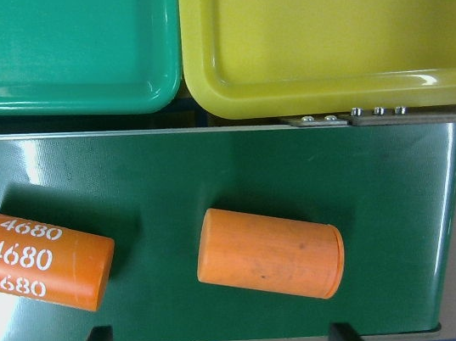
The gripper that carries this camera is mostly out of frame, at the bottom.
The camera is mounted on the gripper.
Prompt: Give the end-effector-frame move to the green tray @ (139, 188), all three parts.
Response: 4 cm to the left, 5 cm up and 10 cm forward, gripper frame.

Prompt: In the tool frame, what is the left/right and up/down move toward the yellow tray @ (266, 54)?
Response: 4 cm to the right and 15 cm up should do it.

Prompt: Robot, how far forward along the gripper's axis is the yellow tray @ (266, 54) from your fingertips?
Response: I'd say 15 cm.

